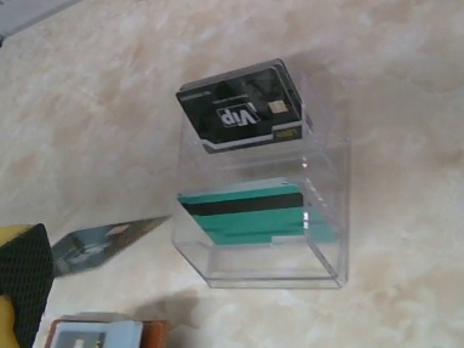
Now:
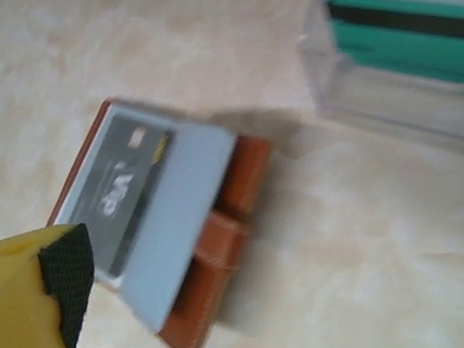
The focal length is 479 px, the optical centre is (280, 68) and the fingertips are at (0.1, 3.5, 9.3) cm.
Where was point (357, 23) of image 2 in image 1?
[205, 214]
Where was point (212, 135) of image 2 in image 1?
[127, 328]
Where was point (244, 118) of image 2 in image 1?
[158, 305]
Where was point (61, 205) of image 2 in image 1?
out of view
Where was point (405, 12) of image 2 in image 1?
[226, 199]
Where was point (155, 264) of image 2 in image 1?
out of view
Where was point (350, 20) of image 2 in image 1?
[200, 213]
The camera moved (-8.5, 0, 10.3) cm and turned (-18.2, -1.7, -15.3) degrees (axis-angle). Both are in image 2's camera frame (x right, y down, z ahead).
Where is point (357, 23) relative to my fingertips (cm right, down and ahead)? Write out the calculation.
In image 1: (205, 214)
Lens distortion: small
With the camera's turn undone = (205, 214) rotated by (18.2, 1.7, 15.3) degrees = (207, 37)
Shift in x = 207 − 357 = -150 px
Pixels from centre = 207 − 280 = -73 px
Depth = (focal length × move right − pixels from centre × move ahead) / shift = (479 × (-8.5) − (-73) × 10.3) / (-150) = (-4071.5 − (-751.9)) / (-150) = -3319.6 / (-150) = 22.1 cm
Right of the camera = (x − centre x) × depth / focal length = (357 − 280) × 22.1 / 479 = 3.6 cm
Down from the camera = (y − centre y) × depth / focal length = (23 − 68) × 22.1 / 479 = -2.1 cm
Offset = (right, down, depth) − fingertips = (3.6, -2.1, 22.1) − (0.1, 3.5, 9.3) = (3.5, -5.6, 12.8) cm
Would closing now pinch that exact spot? no
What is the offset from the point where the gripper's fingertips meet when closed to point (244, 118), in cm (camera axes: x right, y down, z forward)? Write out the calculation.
In image 1: (158, 305)
Lens distortion: small
With the camera's turn undone = (158, 305) rotated by (18.2, 1.7, 15.3) degrees = (149, 103)
Shift in x = 149 − 244 = -95 px
Pixels from centre = 149 − 280 = -131 px
Depth = (focal length × move right − pixels from centre × move ahead) / shift = (479 × (-8.5) − (-131) × 10.3) / (-95) = (-4071.5 − (-1349.3)) / (-95) = -2722.2 / (-95) = 28.7 cm
Right of the camera = (x − centre x) × depth / focal length = (244 − 280) × 28.7 / 479 = -2.2 cm
Down from the camera = (y − centre y) × depth / focal length = (118 − 68) × 28.7 / 479 = 3.0 cm
Offset = (right, down, depth) − fingertips = (-2.2, 3.0, 28.7) − (0.1, 3.5, 9.3) = (-2.3, -0.5, 19.4) cm
Would closing now pinch that exact spot? no
